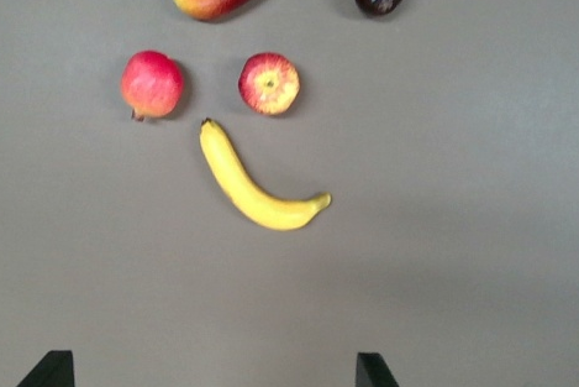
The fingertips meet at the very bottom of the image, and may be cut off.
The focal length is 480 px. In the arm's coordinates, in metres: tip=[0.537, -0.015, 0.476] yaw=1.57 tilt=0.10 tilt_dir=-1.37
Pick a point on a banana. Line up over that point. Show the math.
Banana: pixel (274, 213)
Spot straight below the gripper: (270, 207)
Error right in the image ≈ 0.006 m
Error up in the image ≈ -0.007 m
Image right, in the arm's axes = (cos(yaw), sin(yaw)) = (cos(1.57), sin(1.57)) = (0.001, 1.000)
Image up, in the arm's axes = (-sin(yaw), cos(yaw)) = (-1.000, 0.001)
Move = error right × image right + error up × image up = 0.006 × (0.001, 1.000) + (-0.007) × (-1.000, 0.001) = (0.007, 0.006) m
Goal = tip + move = (0.537, -0.015) + (0.007, 0.006) = (0.544, -0.009) m
Length of the move = √(0.007² + 0.006²) = 0.009 m
Lined up before the move (within 0.02 m)? 0.009 < 0.02, so yes
